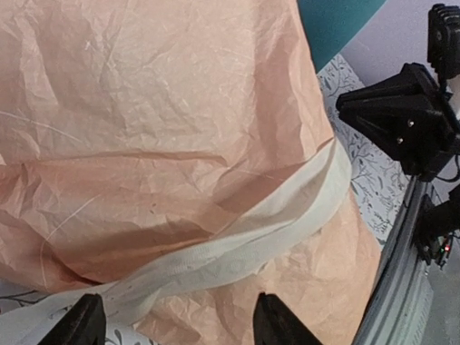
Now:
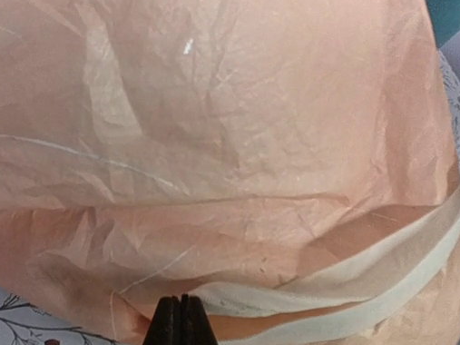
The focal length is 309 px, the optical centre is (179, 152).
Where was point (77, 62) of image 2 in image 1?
[15, 58]
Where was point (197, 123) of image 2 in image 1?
[93, 98]
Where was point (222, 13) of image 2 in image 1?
[109, 24]
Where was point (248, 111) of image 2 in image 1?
[128, 89]
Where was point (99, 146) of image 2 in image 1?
[28, 116]
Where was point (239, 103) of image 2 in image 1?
[121, 84]
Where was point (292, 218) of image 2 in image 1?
[176, 175]
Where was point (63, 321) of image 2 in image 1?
[3, 290]
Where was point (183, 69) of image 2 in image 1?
[83, 62]
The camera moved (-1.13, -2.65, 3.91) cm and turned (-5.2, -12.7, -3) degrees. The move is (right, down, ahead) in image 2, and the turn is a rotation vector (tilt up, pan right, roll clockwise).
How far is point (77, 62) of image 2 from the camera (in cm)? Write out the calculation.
Same point in image 1: (15, 58)
Lens distortion: too large to triangulate
Depth by eye ≈ 7.6 cm
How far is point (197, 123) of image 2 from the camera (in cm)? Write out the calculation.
Same point in image 1: (93, 98)
Lens distortion: small
Corrected for the turn = (93, 98) rotated by (5.2, 12.7, 3) degrees = (166, 68)
Shift in y = 68 − 123 = -55 px
Pixels from centre = 68 − 152 = -84 px
Depth = (focal length × move down − pixels from centre × move ahead) / shift = (309 × (-2.65) − (-84) × 3.91) / (-55) = (-818.85 − (-328.44)) / (-55) = -490.41 / (-55) = 8.9 cm
